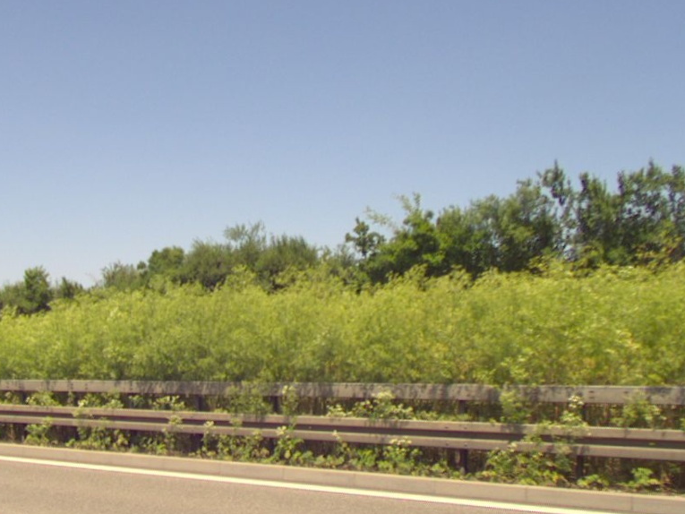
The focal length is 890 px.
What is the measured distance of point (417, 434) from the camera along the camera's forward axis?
35.8 feet

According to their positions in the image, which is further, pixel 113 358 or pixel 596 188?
pixel 596 188

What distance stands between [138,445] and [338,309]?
3907mm

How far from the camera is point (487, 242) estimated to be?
127 feet

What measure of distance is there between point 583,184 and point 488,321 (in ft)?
85.8

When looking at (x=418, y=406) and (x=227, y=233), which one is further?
(x=227, y=233)

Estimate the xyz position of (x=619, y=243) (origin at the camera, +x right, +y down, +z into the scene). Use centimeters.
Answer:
(984, -36, 3611)

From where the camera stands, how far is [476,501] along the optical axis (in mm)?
9911

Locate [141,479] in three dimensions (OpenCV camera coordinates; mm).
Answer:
(-2575, 2791, 11181)

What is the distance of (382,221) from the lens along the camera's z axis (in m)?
40.3

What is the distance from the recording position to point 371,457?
1119cm

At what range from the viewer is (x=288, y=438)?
11.6 meters

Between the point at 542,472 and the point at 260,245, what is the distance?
1350 inches

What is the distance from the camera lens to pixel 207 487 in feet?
34.7

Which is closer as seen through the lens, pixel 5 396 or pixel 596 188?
pixel 5 396

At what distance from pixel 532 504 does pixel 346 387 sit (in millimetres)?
2829

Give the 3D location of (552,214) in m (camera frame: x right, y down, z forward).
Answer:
(7.94, -1.53, 38.17)

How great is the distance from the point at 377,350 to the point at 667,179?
89.0 feet

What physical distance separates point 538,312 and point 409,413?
2.02 metres

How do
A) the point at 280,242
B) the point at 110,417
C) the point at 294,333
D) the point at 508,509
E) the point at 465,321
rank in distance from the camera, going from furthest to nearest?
the point at 280,242
the point at 110,417
the point at 294,333
the point at 465,321
the point at 508,509

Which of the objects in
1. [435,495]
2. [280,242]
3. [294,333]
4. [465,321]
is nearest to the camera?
[435,495]

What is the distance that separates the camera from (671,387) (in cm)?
990

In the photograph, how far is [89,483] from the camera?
1068cm
